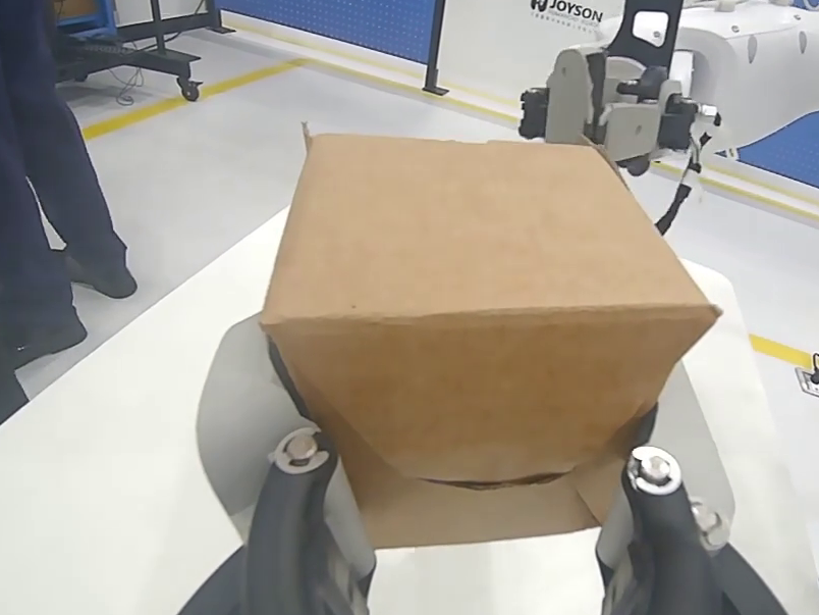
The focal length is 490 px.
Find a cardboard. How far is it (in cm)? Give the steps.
Position in the image: (478, 319)
Endpoints: (271, 337), (682, 354)
Size in pixels = √((682 − 271)² + (354 − 337)²) = 411 px
True size ≈ 7.0 cm
Distance = focal length × true size / size in pixels = 490 × 7.0 / 411 = 8.3 cm
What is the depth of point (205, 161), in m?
1.866
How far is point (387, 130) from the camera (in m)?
2.437
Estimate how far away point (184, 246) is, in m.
1.472
